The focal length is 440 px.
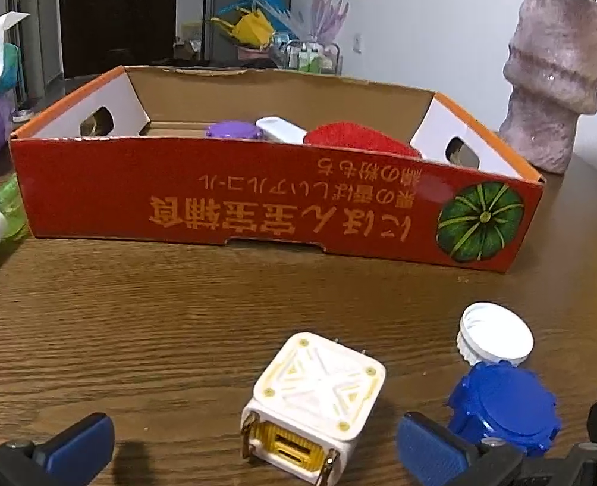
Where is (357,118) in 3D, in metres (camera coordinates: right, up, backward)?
(0.063, 0.130, -0.452)

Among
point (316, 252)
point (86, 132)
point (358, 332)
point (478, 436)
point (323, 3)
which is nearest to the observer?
point (478, 436)

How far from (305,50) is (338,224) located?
172.8 centimetres

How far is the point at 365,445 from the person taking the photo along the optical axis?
0.533 feet

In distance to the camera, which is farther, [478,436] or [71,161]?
[71,161]

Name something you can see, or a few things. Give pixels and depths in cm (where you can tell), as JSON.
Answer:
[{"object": "red cardboard box", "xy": [277, 207], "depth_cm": 25.2}, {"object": "purple lid", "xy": [233, 131]}, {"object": "blue ridged cap", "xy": [506, 409], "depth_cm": 16.4}, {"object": "white cap", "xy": [495, 333], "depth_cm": 20.8}]

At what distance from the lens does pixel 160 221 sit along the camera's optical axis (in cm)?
25.4

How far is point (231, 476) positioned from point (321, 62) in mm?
1905

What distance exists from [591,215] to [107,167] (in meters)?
0.479

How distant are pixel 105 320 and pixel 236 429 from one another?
0.296ft

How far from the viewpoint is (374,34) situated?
1.589 m

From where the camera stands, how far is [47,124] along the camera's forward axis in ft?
0.841

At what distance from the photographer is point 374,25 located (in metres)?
1.578

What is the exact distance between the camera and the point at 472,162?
34.2 cm

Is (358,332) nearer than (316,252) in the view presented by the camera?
Yes

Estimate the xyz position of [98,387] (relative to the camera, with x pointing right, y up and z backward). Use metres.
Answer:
(-0.085, -0.060, -0.169)

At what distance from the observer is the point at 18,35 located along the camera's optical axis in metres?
2.840

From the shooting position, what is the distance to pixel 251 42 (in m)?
2.380
